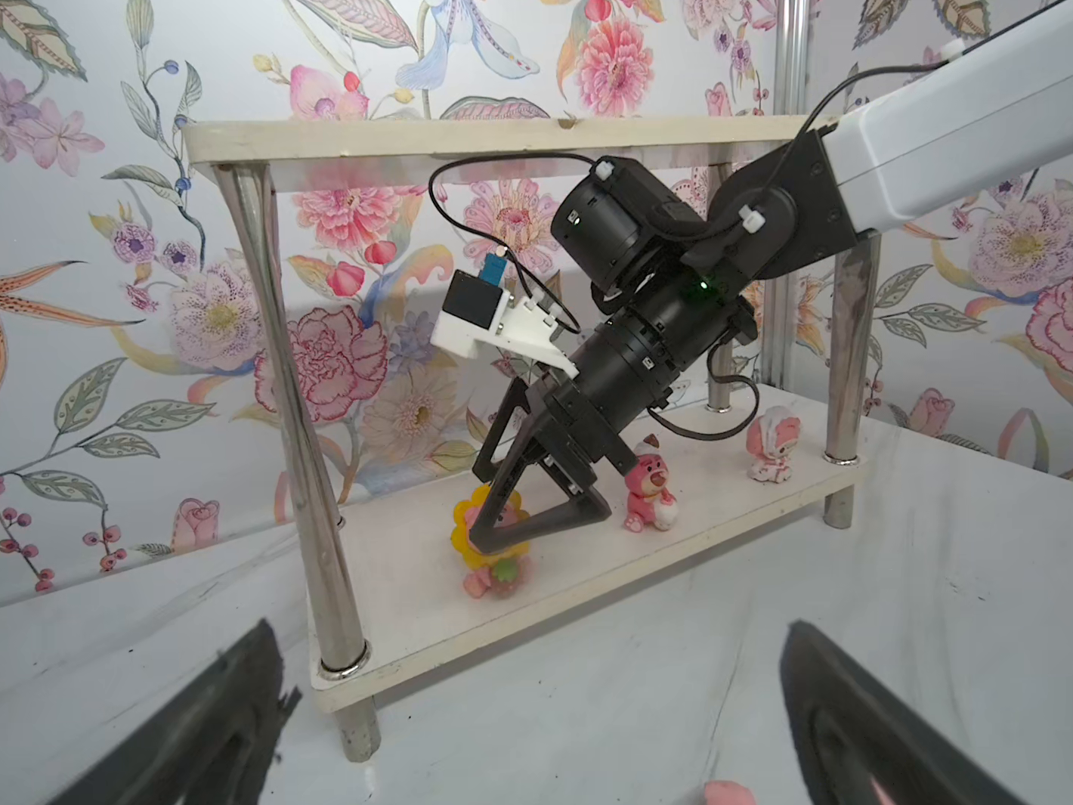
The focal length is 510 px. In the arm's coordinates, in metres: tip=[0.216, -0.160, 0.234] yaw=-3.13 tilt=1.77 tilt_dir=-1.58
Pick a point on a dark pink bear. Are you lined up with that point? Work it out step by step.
Dark pink bear: at (650, 486)
Going straight down, the gripper lands: below the image
Gap right in the image ≈ 0.090 m
Gap up in the image ≈ 0.283 m
Image right, in the arm's axes = (cos(yaw), sin(yaw)) = (cos(-3.13), sin(-3.13)) = (-1.000, -0.012)
Image up, in the arm's axes = (-sin(yaw), cos(yaw)) = (0.012, -1.000)
Move = gap right × image right + gap up × image up = 0.090 × (-1.000, -0.012) + 0.283 × (0.012, -1.000) = (-0.087, -0.284) m
Target = tip + move = (0.216, -0.160) + (-0.087, -0.284) = (0.129, -0.444) m
Distance to move = √((-0.087)² + (-0.284)²) = 0.297 m
Lined up (within 0.02 m)? 0.297 ≥ 0.02, so no
